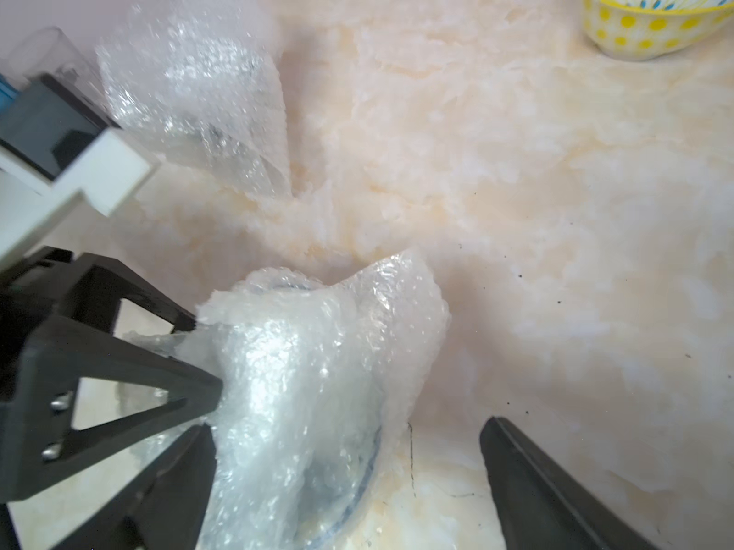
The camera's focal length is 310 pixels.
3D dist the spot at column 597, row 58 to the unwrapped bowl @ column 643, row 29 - 2.0 inches
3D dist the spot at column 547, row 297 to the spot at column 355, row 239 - 5.5 inches
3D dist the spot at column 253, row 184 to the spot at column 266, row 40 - 5.1 inches
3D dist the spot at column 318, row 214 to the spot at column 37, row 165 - 7.0 inches
